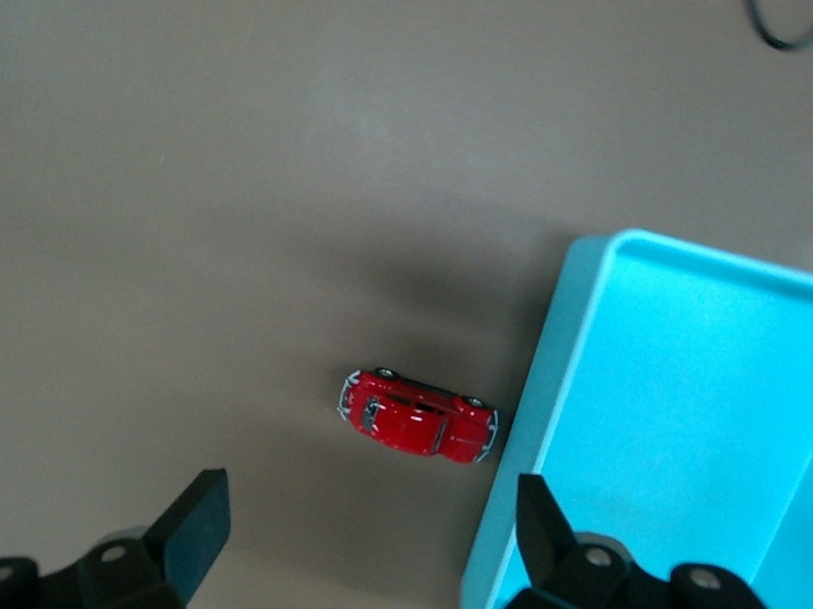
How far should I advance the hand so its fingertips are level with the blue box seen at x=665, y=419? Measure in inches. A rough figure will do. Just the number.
8

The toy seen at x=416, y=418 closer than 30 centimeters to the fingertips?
Yes.

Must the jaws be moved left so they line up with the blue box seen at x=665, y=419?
No.

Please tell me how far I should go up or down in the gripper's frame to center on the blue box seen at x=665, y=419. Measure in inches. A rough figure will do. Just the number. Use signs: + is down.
2

